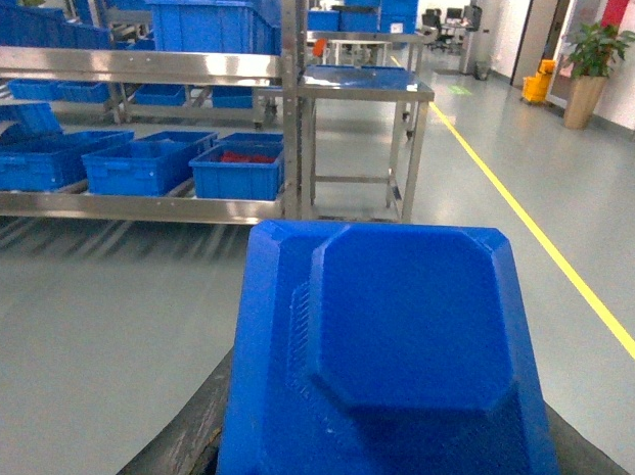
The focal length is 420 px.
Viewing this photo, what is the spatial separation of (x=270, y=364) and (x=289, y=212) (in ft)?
5.92

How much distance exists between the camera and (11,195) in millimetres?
1738

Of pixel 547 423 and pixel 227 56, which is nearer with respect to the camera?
pixel 547 423

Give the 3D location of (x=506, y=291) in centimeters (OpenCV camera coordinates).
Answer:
(3.0, 0.9, 6.4)

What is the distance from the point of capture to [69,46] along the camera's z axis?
1.88 meters

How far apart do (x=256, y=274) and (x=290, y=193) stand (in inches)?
69.24

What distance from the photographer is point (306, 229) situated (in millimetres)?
71

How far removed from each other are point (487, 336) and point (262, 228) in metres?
0.04

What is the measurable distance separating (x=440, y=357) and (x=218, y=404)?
0.04 metres

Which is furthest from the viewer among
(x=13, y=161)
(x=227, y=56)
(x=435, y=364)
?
(x=13, y=161)

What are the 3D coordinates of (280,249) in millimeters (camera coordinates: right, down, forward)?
(-6, 2, 67)

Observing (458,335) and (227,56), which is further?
(227,56)

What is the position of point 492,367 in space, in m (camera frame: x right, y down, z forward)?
(0.025, 0.019, 0.059)

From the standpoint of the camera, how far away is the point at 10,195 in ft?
5.70

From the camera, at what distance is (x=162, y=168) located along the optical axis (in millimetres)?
1763

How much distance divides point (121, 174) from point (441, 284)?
6.178ft

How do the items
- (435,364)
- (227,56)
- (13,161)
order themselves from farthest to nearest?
(13,161) > (227,56) > (435,364)

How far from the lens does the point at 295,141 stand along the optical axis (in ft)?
5.56

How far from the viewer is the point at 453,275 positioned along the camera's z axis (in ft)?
0.21

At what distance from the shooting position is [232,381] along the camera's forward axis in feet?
0.21

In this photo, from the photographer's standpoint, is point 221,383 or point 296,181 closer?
point 221,383

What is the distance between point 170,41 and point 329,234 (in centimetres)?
159.4

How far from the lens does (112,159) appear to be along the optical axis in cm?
170.8
